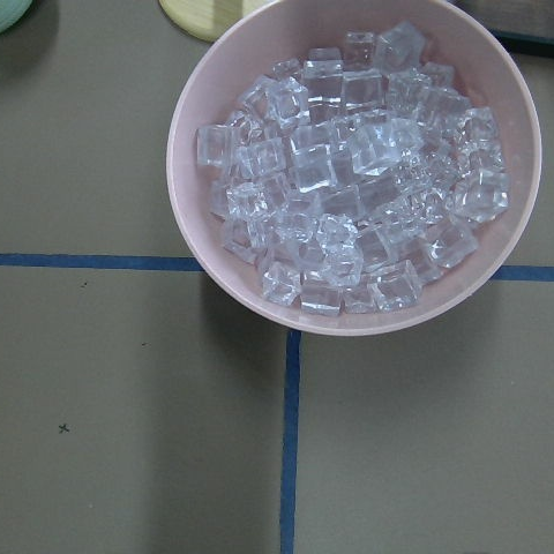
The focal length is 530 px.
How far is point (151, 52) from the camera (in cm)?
42.3
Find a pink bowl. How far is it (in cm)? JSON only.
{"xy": [285, 28], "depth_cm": 32.8}
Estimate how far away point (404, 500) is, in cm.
35.9
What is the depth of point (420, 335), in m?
0.370
